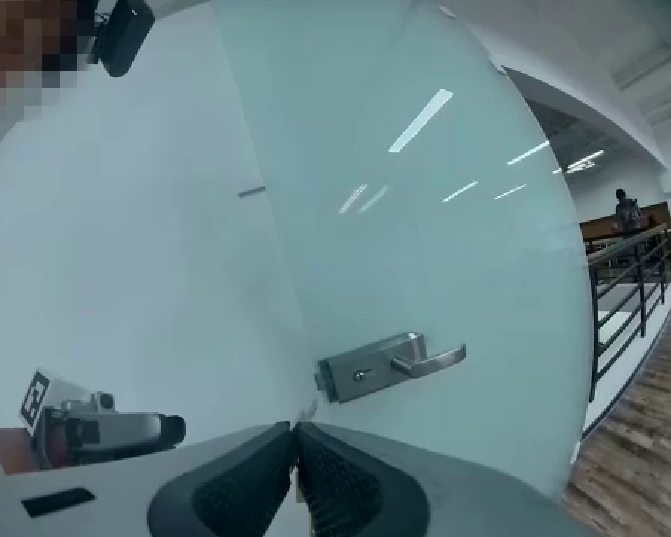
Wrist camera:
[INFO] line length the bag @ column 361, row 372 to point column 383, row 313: no bag in this image
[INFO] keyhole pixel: column 362, row 374
